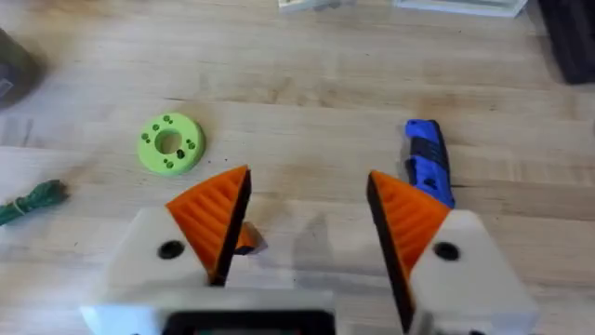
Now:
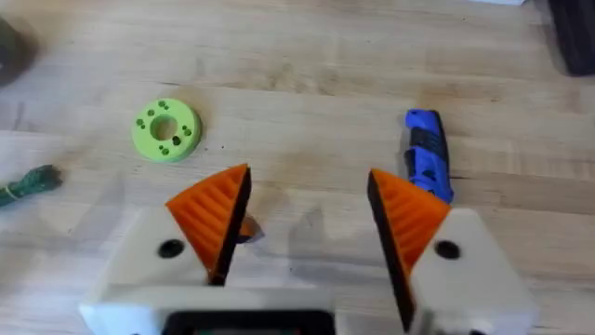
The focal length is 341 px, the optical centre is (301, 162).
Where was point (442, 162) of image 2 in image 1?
[442, 170]
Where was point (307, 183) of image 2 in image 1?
[309, 194]
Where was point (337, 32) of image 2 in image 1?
[336, 46]
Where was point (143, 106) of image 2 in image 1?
[148, 121]
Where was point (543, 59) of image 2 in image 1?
[539, 68]
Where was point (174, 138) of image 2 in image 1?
[178, 151]
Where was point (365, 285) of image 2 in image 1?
[369, 295]
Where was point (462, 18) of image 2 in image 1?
[458, 30]
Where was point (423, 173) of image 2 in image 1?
[424, 182]
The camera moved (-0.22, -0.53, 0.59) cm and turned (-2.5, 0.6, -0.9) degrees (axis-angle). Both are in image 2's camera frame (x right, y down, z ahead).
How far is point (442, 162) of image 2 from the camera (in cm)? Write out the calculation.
Match in image 1: (442, 170)
Lens distortion: small
Without the rotation = (442, 170) rotated by (2.5, -0.6, 0.9) degrees = (438, 157)
Parallax in y = 157 - 162 = -5 px, too small to triangulate
Estimated depth ~ 42.4 cm
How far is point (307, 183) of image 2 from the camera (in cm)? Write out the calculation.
Match in image 1: (309, 194)
Lens distortion: small
Without the rotation = (309, 194) rotated by (2.5, -0.6, 0.9) degrees = (305, 179)
Parallax in y = 179 - 183 = -4 px, too small to triangulate
Estimated depth ~ 46.0 cm
